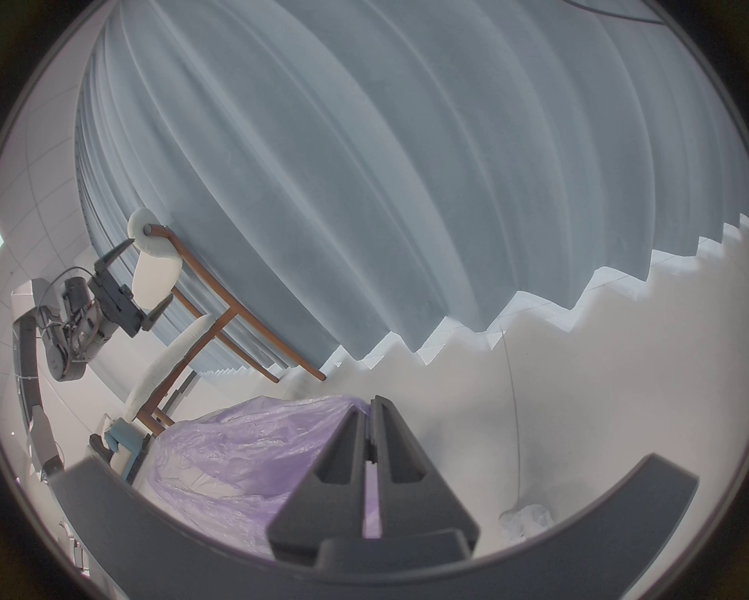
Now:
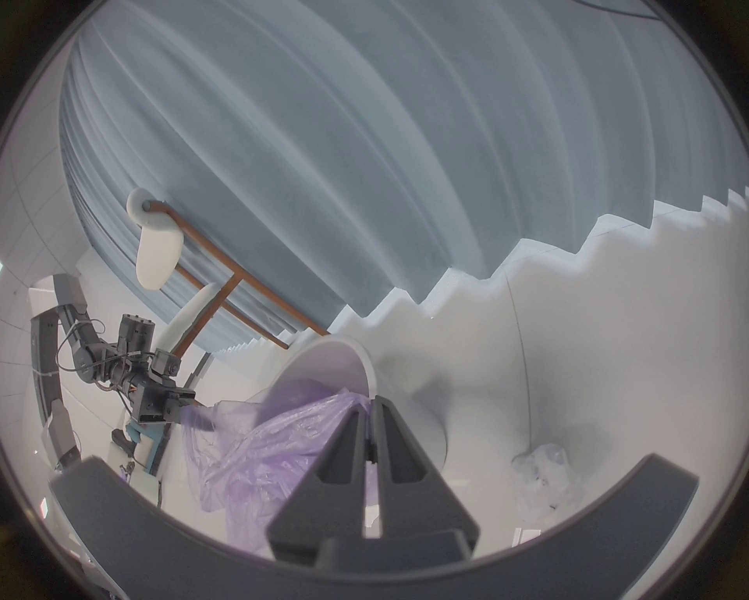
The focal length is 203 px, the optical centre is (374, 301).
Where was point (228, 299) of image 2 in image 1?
[224, 330]
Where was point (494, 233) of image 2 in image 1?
[491, 287]
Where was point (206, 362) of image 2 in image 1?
[192, 380]
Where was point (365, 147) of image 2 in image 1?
[368, 197]
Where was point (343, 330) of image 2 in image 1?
[335, 371]
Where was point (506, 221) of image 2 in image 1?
[503, 274]
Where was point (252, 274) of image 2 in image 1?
[248, 309]
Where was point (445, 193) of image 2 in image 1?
[445, 250]
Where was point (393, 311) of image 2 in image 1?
[387, 356]
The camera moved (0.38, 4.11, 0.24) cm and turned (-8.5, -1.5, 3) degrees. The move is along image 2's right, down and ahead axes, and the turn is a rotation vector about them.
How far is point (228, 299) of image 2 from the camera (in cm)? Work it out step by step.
Same point in image 1: (224, 330)
Lens distortion: too large to triangulate
Estimated depth: about 82.1 cm
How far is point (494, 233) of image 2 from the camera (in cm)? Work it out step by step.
Same point in image 1: (491, 287)
Lens distortion: too large to triangulate
Estimated depth: about 36.3 cm
